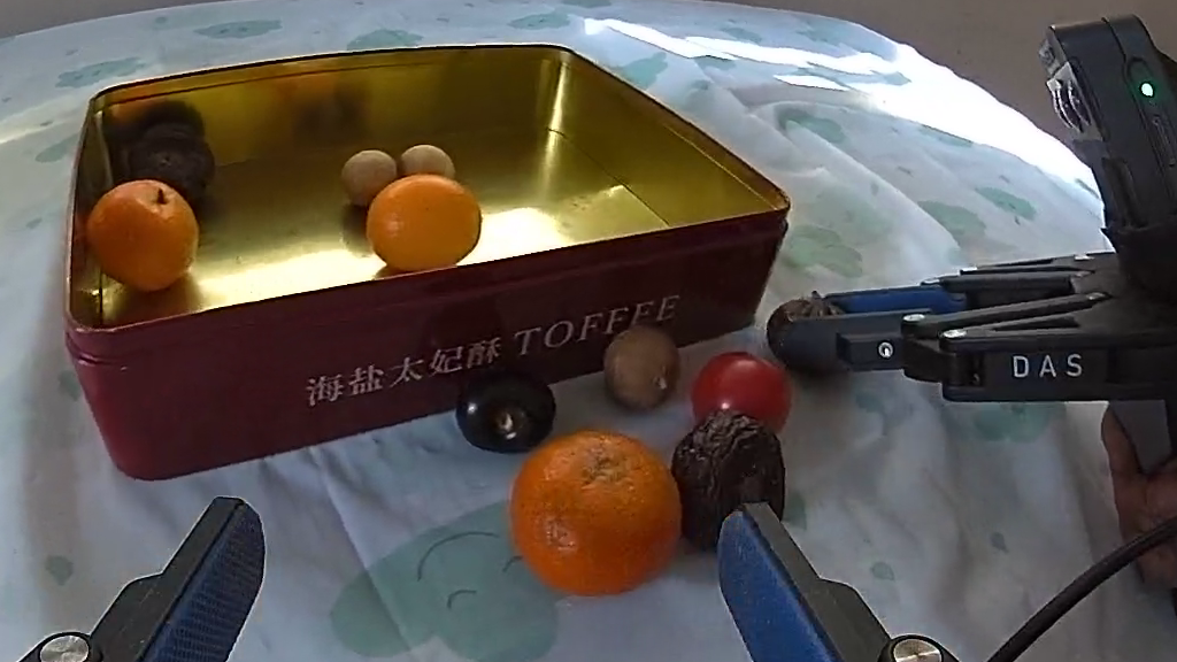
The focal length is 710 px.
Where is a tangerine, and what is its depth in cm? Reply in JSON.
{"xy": [597, 506], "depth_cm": 15.2}
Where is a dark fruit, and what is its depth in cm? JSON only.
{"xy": [507, 413], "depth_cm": 18.9}
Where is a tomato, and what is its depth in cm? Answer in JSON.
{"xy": [737, 382], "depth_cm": 19.6}
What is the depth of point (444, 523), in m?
0.178
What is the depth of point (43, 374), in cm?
19.8
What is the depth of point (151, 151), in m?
0.269
